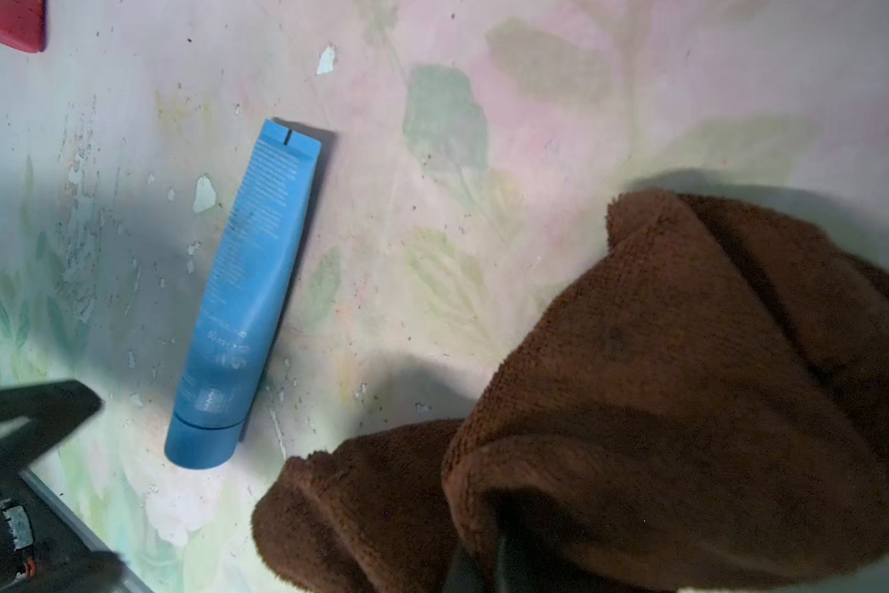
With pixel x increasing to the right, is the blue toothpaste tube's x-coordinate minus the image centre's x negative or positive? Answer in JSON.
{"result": "negative"}
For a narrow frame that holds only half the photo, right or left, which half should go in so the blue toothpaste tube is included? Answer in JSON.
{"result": "left"}
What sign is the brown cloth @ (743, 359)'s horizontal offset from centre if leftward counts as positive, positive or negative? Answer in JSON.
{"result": "negative"}
